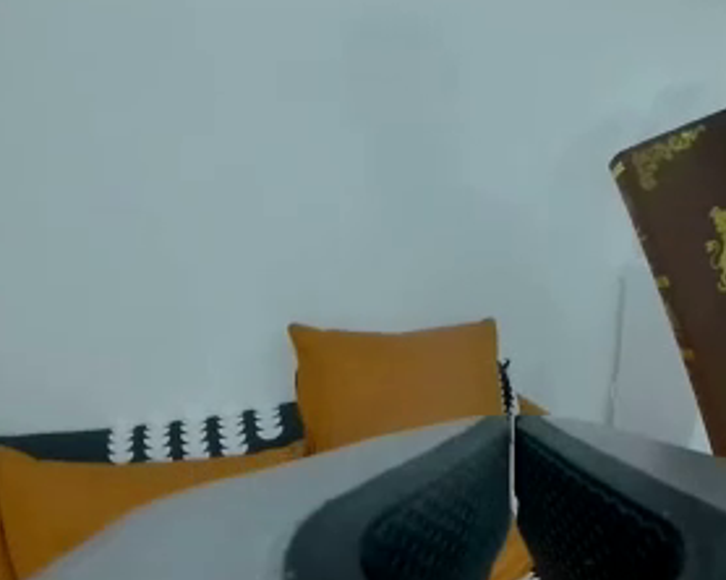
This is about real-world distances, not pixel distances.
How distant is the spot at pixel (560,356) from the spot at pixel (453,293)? 38.9 centimeters.
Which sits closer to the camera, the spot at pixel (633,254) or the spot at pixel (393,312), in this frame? The spot at pixel (393,312).
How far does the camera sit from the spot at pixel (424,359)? 71.2 centimeters.
